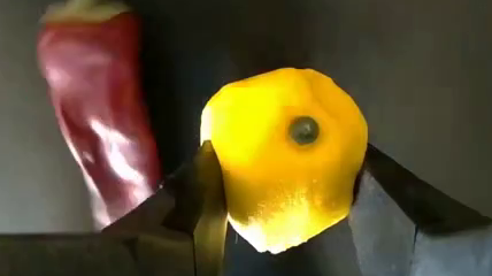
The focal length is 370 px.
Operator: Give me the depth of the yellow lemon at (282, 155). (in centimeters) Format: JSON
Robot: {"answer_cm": 8.3}
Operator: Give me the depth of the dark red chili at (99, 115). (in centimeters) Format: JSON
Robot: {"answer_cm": 13.8}
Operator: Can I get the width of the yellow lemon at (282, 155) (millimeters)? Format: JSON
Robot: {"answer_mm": 36}
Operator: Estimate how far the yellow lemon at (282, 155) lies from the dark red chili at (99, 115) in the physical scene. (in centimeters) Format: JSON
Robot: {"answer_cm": 8.4}
